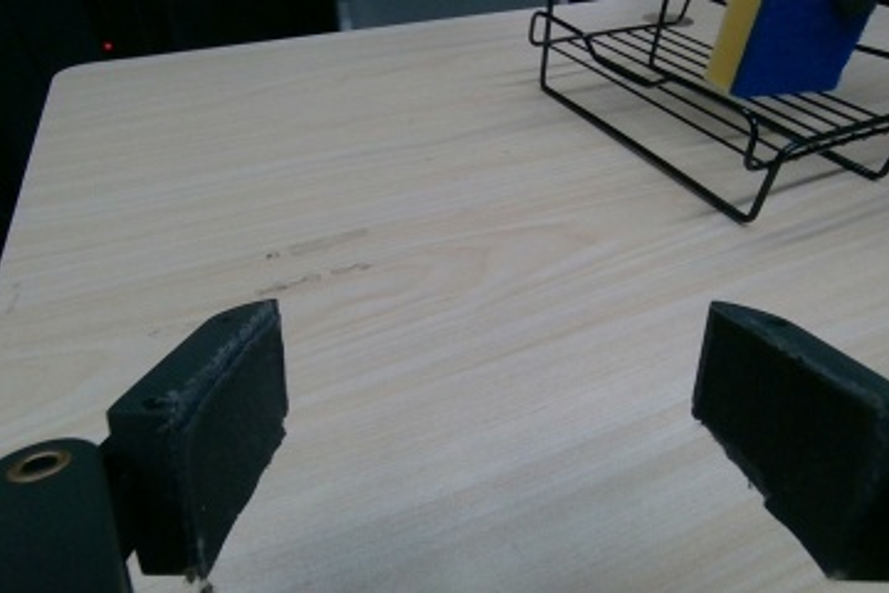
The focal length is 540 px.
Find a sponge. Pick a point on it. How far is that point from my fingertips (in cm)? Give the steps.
Where the fingertips would meet: pixel (490, 332), depth ≈ 11.4 cm
Sponge: pixel (786, 43), depth ≈ 30.0 cm
Ahead = object depth - fingertip depth = 30.0 - 11.4 = 18.6 cm
Right of the fingertips ≈ 18.3 cm
Down from the fingertips ≈ -15.1 cm
Straight-line distance = √(ahead² + right² + down²) = √(18.6² + 18.3² + (-15.1)²) = 30.1 cm
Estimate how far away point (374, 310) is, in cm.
23.8
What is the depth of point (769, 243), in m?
0.270
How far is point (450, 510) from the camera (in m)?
0.173
